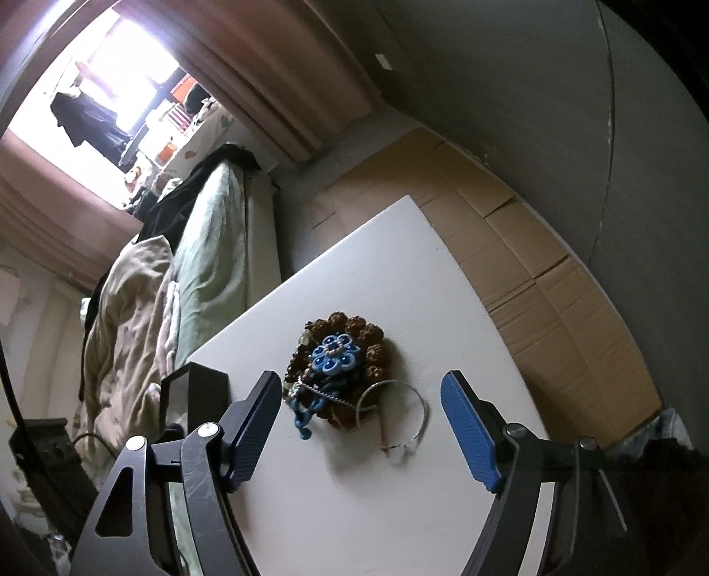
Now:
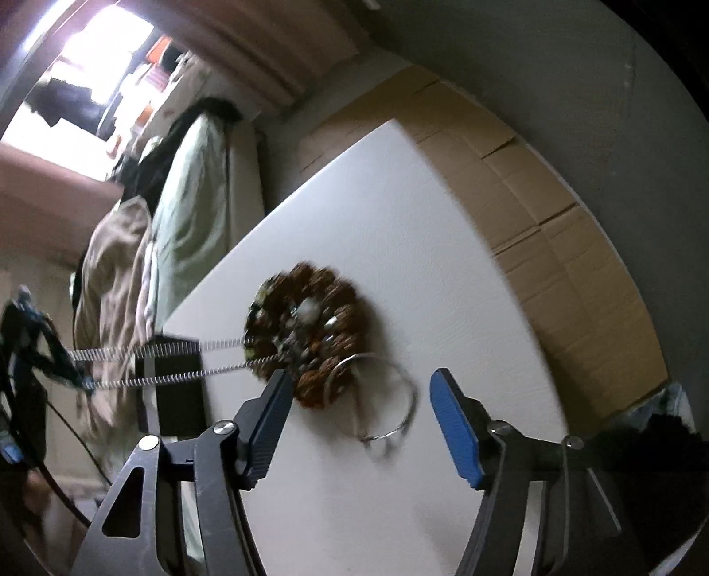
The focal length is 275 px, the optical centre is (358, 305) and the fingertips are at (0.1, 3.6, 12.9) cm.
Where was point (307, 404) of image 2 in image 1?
[338, 424]
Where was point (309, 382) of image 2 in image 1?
[344, 404]
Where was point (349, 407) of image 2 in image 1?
[374, 426]
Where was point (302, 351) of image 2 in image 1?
[337, 382]
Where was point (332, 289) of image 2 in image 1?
[364, 332]
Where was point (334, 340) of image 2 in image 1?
[365, 371]
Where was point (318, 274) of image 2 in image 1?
[352, 320]
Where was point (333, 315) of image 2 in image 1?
[365, 352]
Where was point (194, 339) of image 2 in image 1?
[224, 373]
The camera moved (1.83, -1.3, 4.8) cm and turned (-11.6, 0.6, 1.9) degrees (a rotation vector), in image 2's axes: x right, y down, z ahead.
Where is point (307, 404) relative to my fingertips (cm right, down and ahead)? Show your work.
Match in image 1: (338, 424)
Lens distortion: too large to triangulate
Depth by eye ≈ 17.0 cm
Right of the camera ≈ -3.3 cm
Down from the camera ≈ 6.5 cm
From the fingertips = (right, down, depth) − fingertips = (-3.3, 6.5, 17.0) − (0.1, 3.6, 12.9) = (-3.4, 2.9, 4.1) cm
Would closing now pinch that exact spot? no
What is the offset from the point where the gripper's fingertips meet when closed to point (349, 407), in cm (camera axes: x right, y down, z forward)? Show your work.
Match in image 1: (374, 426)
Lens distortion: too large to triangulate
Depth by eye ≈ 16.3 cm
Right of the camera ≈ -0.6 cm
Down from the camera ≈ 6.4 cm
From the fingertips = (right, down, depth) − fingertips = (-0.6, 6.4, 16.3) − (0.1, 3.6, 12.9) = (-0.7, 2.8, 3.4) cm
Would closing now pinch that exact spot? no
